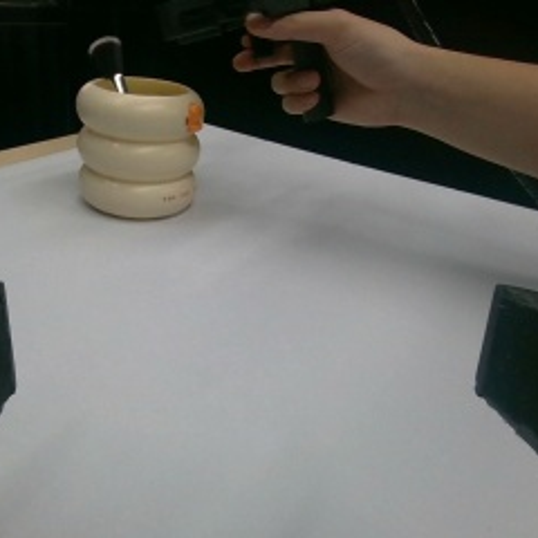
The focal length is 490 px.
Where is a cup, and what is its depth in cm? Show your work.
Location: (137, 140)
Edge pixels: (79, 147), (198, 147)
Size in pixels = 198 - 79 = 119 px
True size ≈ 9.5 cm
Depth = focal length · true size / size in pixels = 490 · 9.5 / 119 = 39.1 cm
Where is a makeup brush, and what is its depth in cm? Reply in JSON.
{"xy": [108, 45], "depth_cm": 39.2}
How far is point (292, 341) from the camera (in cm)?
28.5
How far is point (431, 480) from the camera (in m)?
0.210
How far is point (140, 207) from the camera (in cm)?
39.0
